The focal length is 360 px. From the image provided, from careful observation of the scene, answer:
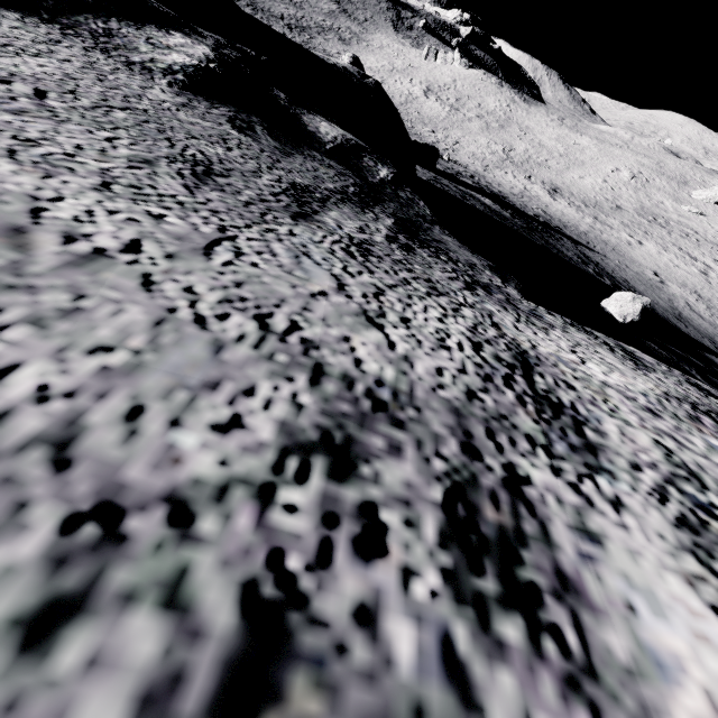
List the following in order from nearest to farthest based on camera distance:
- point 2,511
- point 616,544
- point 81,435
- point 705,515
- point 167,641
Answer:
point 167,641 < point 2,511 < point 81,435 < point 616,544 < point 705,515

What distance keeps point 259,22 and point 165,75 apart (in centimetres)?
454

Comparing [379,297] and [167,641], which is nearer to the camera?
[167,641]

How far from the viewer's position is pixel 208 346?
1.91ft

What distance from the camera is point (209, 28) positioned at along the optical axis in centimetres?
405

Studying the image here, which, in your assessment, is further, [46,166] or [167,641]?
[46,166]

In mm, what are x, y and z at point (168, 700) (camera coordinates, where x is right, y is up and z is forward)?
(-144, -259, 272)

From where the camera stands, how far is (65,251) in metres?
0.65

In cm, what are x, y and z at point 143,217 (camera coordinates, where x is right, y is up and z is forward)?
(-52, 34, 86)

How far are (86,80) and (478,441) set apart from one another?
6.87 ft

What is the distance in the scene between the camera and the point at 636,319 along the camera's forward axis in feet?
20.0

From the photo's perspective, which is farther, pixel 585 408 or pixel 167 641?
pixel 585 408

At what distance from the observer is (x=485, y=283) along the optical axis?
1623 mm

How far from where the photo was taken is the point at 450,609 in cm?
40

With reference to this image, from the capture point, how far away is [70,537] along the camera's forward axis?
0.32m

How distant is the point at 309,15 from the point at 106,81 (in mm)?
92254

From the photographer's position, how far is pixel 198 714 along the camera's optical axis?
0.27 metres

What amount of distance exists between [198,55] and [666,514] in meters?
3.36

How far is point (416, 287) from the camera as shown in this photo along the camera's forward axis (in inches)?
45.4

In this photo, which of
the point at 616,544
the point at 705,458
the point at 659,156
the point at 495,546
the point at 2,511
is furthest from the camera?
the point at 659,156

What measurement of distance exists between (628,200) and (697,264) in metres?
15.7

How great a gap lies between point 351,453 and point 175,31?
3375 mm

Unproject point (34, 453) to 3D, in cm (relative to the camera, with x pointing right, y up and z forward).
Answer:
(-33, -10, 37)
